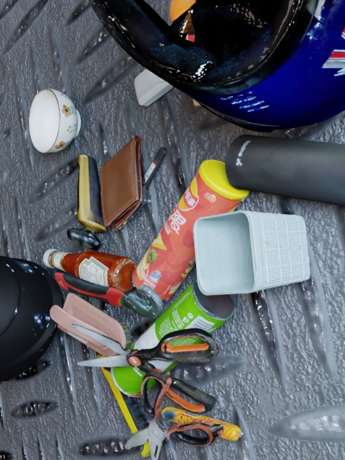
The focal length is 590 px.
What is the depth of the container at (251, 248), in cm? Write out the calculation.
Edges: (194, 254), (308, 254)
Physical span parallel to the image plane ≈ 13.3 cm
Span in pixels = 308 - 194 = 114 px
Distance = focal length * physical span / span in pixels = 590 * 13.3 / 114 = 68.8 cm
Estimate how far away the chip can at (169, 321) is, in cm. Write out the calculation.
Edges: (124, 394), (225, 294)
Physical span parallel to the image plane ≈ 20.2 cm
Span in pixels = sqrt((225 - 124)^2 + (394 - 294)^2) = 142 px
Distance = focal length * physical span / span in pixels = 590 * 20.2 / 142 = 83.9 cm
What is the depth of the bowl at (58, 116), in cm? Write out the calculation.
Edges: (53, 89), (53, 153)
Physical span parallel to the image plane ≈ 11.5 cm
Span in pixels = 153 - 89 = 64 px
Distance = focal length * physical span / span in pixels = 590 * 11.5 / 64 = 106.0 cm
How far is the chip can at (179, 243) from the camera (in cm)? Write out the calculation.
Edges: (225, 165), (135, 286)
Physical span parallel to the image plane ≈ 20.7 cm
Span in pixels = sqrt((225 - 135)^2 + (286 - 165)^2) = 151 px
Distance = focal length * physical span / span in pixels = 590 * 20.7 / 151 = 80.9 cm
